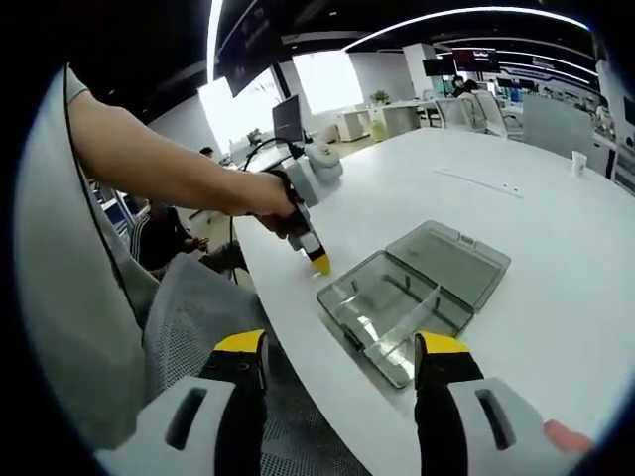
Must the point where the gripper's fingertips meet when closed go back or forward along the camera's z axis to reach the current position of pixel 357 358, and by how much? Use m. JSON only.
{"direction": "forward", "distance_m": 0.097}

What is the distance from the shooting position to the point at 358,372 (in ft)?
0.69

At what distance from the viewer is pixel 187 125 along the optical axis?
2.79 m

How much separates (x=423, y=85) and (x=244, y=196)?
5.95 meters

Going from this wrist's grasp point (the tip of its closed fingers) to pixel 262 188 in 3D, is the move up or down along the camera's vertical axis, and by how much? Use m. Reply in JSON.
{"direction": "up", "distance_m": 0.118}

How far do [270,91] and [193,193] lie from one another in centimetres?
425.8

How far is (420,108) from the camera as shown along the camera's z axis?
10.541 ft

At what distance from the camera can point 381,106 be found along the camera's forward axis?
10.345 ft

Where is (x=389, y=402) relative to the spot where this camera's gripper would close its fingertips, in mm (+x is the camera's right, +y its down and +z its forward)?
(49, 118, 42)

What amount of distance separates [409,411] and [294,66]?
517.6 centimetres

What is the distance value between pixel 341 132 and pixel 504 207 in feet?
15.64

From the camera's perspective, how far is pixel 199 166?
0.20 metres

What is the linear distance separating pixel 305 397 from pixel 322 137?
4983 millimetres

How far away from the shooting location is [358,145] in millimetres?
3903

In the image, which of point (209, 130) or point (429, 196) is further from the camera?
point (209, 130)

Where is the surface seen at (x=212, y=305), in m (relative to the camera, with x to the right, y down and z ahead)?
(-0.181, 0.098, 0.266)

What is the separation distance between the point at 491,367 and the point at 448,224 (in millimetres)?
275

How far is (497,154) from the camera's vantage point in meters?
0.56

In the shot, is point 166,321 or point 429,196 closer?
point 166,321

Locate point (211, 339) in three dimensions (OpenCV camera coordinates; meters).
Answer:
(-0.162, 0.132, 0.221)

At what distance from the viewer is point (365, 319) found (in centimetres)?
26.4

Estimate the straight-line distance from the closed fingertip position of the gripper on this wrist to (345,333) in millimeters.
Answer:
106

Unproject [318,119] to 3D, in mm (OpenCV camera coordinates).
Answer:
(-330, -2768, 4191)

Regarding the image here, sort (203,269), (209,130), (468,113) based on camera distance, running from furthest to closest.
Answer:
(209,130) > (468,113) > (203,269)

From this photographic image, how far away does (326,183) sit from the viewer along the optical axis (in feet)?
0.86

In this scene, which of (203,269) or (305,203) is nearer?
(305,203)

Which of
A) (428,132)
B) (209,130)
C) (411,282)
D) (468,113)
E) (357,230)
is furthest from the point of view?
(209,130)
